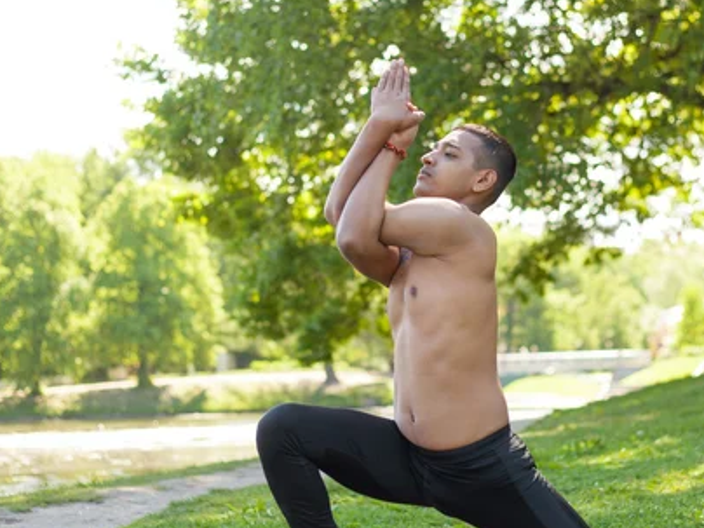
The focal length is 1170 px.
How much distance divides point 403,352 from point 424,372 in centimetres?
13

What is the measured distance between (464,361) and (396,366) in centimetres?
26

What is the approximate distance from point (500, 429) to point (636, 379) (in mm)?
40106

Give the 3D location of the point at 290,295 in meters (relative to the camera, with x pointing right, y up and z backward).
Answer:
(-1.21, -0.61, -22.87)

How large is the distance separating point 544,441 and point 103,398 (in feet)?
94.5

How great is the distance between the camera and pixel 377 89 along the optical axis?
447 centimetres

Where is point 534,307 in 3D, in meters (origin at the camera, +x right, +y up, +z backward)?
(11.32, -2.71, -72.35)

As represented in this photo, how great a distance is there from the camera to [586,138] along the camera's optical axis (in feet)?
64.1

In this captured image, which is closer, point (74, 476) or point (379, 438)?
point (379, 438)

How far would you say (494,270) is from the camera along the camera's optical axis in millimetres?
4473

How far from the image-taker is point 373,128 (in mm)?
4383

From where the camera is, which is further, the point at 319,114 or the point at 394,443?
the point at 319,114

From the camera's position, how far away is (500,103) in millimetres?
16789

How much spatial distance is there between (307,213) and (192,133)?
8.46ft

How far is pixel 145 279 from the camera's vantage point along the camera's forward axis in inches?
1697

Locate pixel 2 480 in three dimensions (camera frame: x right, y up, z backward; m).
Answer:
(-4.43, -2.74, -14.95)

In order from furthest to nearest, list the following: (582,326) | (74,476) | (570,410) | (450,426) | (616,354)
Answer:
(582,326) > (616,354) > (570,410) > (74,476) > (450,426)

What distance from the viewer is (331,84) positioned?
1702 centimetres

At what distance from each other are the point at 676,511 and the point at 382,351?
4623 centimetres

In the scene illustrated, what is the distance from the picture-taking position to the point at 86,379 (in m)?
48.6

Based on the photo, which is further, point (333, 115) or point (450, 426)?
point (333, 115)

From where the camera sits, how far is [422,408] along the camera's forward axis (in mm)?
4372

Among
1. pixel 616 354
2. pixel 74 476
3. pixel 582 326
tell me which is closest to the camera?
pixel 74 476
